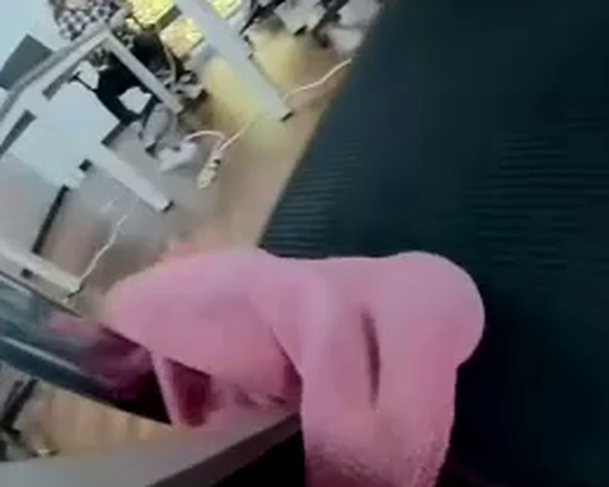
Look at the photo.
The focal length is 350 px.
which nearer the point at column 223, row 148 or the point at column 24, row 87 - the point at column 24, row 87
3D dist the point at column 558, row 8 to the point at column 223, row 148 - 1478 mm
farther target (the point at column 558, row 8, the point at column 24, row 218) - the point at column 24, row 218
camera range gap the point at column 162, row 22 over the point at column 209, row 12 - 1843 mm
